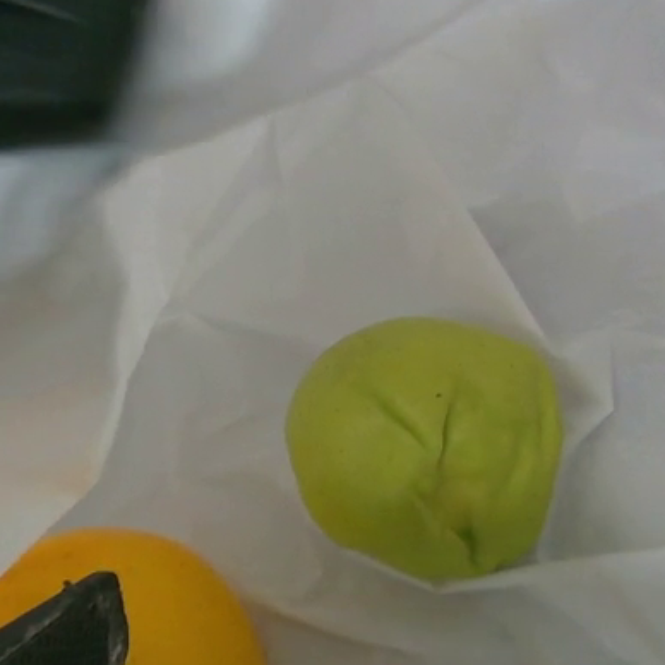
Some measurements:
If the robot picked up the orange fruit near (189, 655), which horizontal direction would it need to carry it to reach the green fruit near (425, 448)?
right

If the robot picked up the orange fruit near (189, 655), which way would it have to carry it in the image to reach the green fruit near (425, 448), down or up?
up

